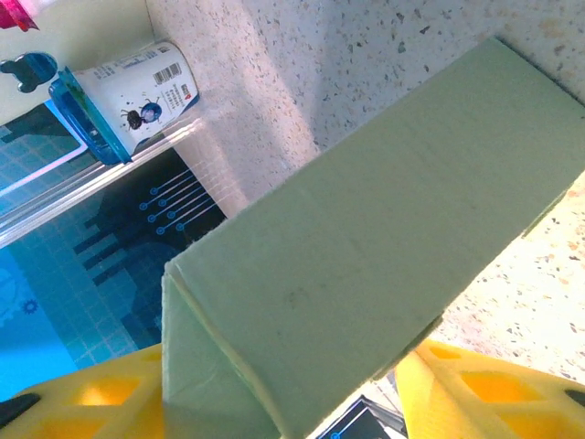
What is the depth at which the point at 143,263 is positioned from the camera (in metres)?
0.771

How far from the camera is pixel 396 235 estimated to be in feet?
0.233

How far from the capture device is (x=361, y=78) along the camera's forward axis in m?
0.147

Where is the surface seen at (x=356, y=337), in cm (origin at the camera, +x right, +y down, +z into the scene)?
(1.1, 2.0, 6.4)

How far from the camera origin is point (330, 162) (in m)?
0.076

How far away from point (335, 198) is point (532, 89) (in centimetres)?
6.0

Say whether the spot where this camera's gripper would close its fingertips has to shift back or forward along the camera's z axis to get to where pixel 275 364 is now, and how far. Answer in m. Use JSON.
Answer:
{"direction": "back", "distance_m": 0.031}

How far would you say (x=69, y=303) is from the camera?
0.732 meters

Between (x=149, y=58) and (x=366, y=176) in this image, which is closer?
(x=366, y=176)

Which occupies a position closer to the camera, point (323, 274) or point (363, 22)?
point (323, 274)

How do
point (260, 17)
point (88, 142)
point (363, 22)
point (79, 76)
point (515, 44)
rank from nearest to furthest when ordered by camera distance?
point (515, 44) → point (363, 22) → point (260, 17) → point (79, 76) → point (88, 142)

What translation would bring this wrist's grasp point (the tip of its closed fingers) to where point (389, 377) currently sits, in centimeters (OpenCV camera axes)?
(11.0, 14.4, 32.0)

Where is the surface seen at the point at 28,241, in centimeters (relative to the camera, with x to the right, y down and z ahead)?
(-57.6, 4.1, 77.0)

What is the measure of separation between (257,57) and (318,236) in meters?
0.176

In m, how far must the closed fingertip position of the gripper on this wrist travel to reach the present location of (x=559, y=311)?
0.106

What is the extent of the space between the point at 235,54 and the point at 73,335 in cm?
71.1

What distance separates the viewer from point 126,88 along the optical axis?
12.08 inches

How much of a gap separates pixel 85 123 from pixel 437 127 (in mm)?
309

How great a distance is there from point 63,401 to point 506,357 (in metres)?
0.194

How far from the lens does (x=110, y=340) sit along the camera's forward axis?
71.4 cm

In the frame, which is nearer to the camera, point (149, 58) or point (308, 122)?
point (308, 122)

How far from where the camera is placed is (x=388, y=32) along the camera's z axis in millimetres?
122

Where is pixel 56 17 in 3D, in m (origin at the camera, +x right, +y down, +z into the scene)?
(-0.190, -0.164, 0.283)

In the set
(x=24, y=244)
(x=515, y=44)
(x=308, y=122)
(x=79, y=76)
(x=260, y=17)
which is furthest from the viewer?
(x=24, y=244)

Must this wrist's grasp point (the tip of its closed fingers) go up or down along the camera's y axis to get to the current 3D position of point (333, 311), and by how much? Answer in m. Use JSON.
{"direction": "up", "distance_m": 0.019}

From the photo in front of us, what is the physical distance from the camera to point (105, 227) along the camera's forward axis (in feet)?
2.597

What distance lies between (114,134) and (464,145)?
31.2cm
